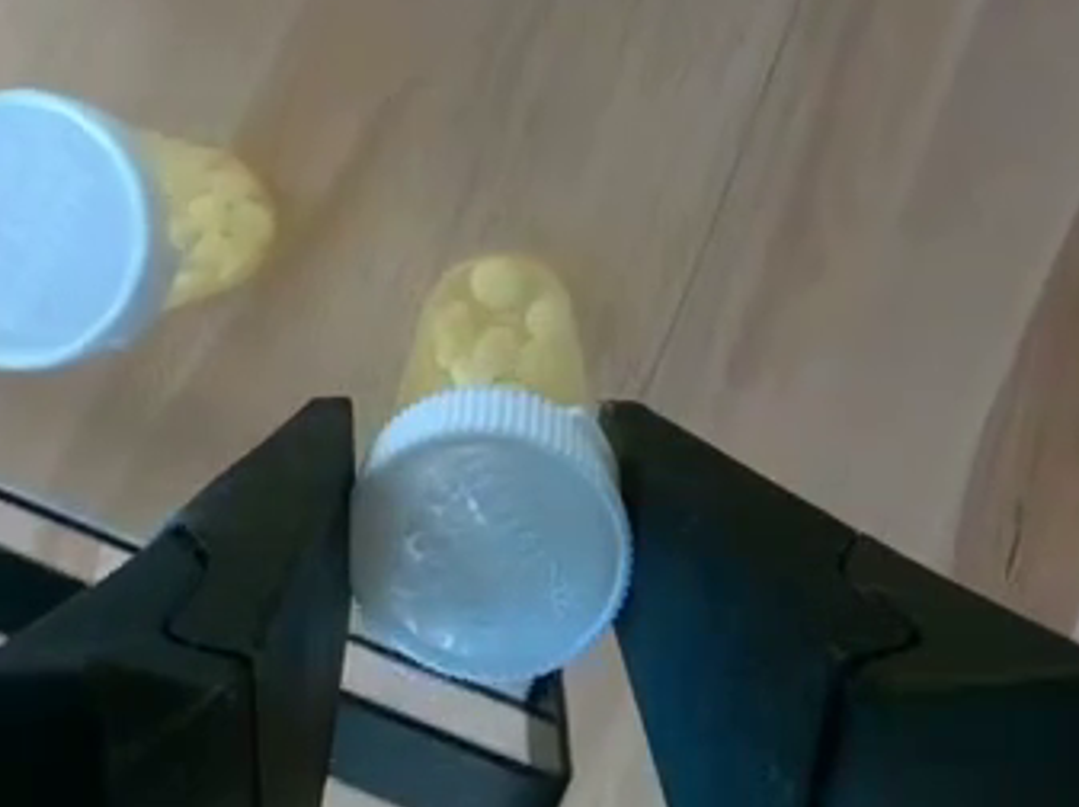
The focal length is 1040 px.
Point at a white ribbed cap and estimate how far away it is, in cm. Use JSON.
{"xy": [494, 536], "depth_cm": 8.8}
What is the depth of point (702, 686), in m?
0.078
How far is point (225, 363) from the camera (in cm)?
16.0
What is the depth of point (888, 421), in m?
0.289
